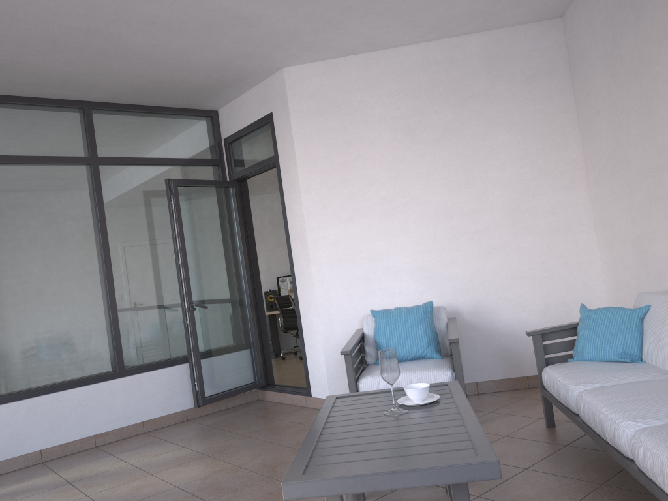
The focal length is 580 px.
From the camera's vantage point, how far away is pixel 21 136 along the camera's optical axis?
15.3ft

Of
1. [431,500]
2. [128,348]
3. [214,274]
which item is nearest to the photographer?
[431,500]

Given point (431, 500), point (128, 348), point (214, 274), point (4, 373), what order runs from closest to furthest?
point (431, 500)
point (4, 373)
point (128, 348)
point (214, 274)

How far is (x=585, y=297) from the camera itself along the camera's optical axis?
4.57 m

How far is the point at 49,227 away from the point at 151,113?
1411mm

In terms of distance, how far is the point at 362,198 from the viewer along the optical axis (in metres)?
4.78

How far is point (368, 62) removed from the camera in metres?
4.80

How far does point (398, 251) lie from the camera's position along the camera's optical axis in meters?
4.74

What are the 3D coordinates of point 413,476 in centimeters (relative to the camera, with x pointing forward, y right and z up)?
(186, 26, -73)

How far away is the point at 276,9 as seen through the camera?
12.5 ft

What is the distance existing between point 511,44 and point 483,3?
2.09ft

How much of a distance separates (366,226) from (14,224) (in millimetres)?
2806

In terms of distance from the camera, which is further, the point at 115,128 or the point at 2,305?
the point at 115,128

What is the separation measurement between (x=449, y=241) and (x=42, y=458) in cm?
360

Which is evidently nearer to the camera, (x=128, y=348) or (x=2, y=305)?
(x=2, y=305)

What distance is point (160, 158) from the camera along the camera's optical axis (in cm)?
536

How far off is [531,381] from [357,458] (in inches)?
117

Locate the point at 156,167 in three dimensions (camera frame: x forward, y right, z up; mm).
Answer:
(5353, -1645, 764)

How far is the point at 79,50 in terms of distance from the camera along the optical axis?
13.1 ft

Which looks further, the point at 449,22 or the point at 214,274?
the point at 214,274

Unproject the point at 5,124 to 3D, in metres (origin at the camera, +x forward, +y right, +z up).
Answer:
(4.61, -2.62, 1.00)

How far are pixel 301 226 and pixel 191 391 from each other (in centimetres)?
184

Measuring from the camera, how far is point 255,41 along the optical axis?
4.27 metres
